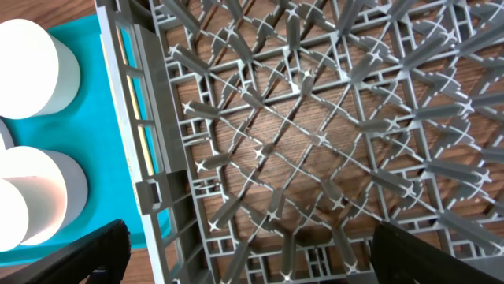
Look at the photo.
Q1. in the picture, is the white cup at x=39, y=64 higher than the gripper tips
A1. Yes.

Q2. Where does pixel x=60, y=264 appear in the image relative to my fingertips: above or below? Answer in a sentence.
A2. In the image, pixel x=60, y=264 is below the fingertips.

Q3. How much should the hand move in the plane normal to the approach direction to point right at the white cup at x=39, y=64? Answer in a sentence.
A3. The in-plane displacement from the gripper axis to the white cup at x=39, y=64 amounts to 0.25m to the left and 0.03m up.

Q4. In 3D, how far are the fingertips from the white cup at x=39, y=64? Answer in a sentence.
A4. The Euclidean distance from the gripper fingertips to the white cup at x=39, y=64 is 0.35m.

